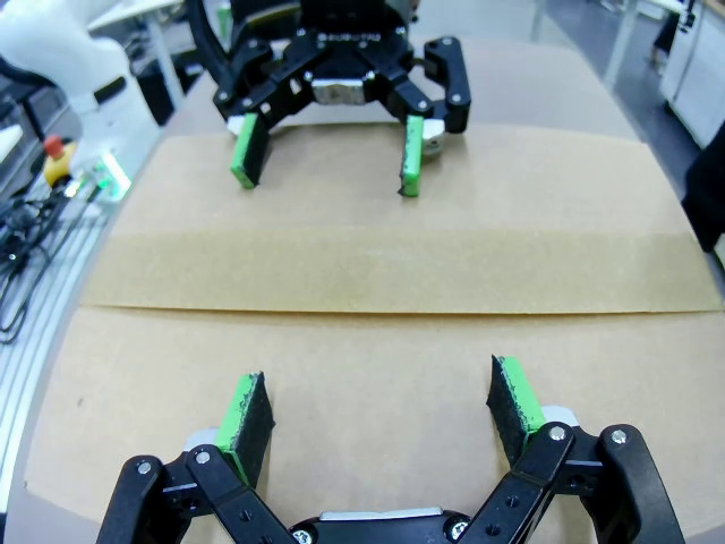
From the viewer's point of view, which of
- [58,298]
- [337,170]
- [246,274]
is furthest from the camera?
[58,298]

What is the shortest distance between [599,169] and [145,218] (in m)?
0.274

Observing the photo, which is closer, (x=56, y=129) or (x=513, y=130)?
(x=513, y=130)

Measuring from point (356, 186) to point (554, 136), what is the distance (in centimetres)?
13.8

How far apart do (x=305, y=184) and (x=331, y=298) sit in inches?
3.07

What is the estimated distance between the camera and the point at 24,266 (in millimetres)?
536

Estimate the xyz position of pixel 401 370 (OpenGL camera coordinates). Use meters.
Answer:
(0.015, -0.034, -0.159)

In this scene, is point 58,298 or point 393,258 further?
point 58,298

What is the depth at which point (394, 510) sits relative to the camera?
0.397ft

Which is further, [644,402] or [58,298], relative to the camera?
[58,298]

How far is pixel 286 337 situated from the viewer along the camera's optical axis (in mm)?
171

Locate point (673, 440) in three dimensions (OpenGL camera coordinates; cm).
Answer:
(12.1, -6.1, -12.0)

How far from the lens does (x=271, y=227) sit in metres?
0.207

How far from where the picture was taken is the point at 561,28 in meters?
2.617

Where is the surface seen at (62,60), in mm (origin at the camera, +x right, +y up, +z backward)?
(-403, 298, -388)

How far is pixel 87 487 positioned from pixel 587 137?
0.337 meters

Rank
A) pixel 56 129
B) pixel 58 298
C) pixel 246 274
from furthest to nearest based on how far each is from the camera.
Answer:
pixel 56 129
pixel 58 298
pixel 246 274

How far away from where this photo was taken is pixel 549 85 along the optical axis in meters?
0.477

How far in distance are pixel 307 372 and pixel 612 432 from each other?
113 millimetres

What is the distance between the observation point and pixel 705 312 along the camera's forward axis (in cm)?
15.1

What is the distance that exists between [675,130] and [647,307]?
2476 mm

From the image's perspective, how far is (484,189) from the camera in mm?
213

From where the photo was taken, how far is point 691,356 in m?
0.139
